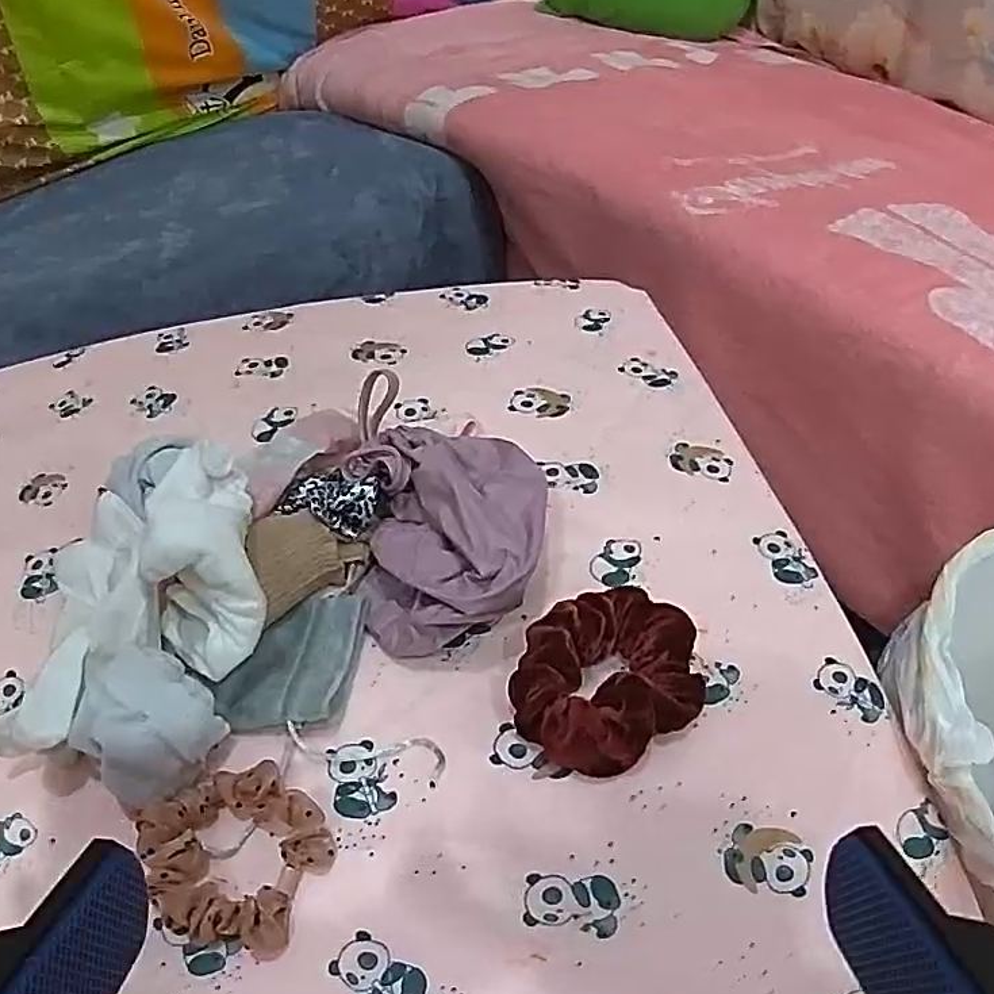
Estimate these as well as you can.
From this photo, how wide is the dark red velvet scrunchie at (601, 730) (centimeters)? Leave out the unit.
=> 7.5
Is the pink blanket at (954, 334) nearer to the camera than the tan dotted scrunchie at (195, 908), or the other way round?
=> tan dotted scrunchie
